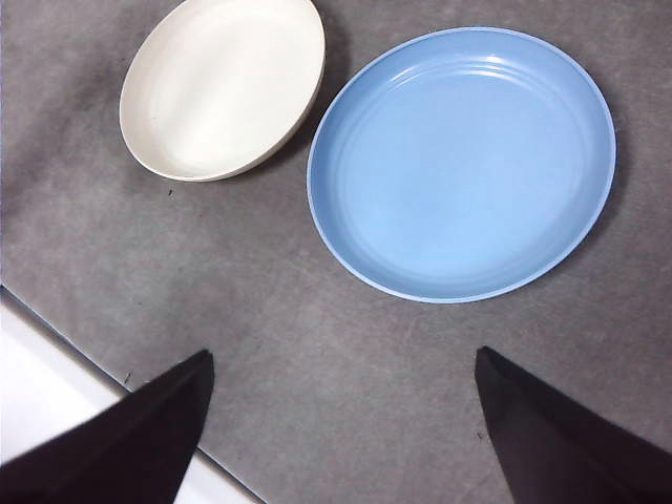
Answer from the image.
left or right from the gripper to the white plate at <222, 85>: left
distance camera to the white plate at <222, 85> (centimeters): 42.3
forward gripper travel left to the blue plate at <462, 162> (centimeters): 23.0
